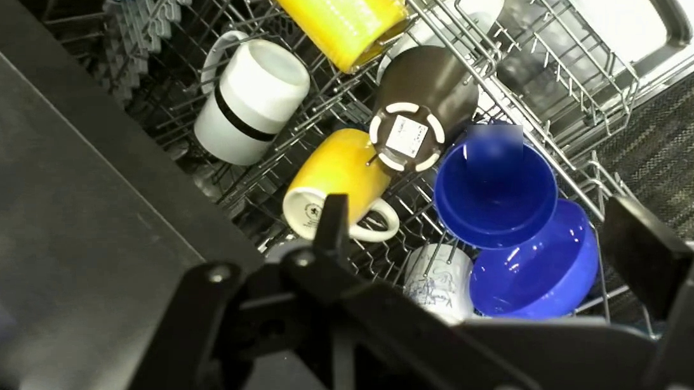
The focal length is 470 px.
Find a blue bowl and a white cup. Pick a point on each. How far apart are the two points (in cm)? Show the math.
Blue bowl: pixel (531, 278), depth ≈ 42.6 cm
White cup: pixel (257, 96), depth ≈ 44.9 cm
Gap in the image plane ≈ 30.9 cm
Depth gap = 44.9 - 42.6 = 2.3 cm
Total distance = √(gap in the image plane² + depth gap²) = √(30.9² + 2.3²) = 31.0 cm
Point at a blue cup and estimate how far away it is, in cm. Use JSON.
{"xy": [494, 184], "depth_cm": 46.2}
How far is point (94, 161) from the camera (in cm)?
29.9
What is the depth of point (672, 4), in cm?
70.4
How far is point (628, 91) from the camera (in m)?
0.75
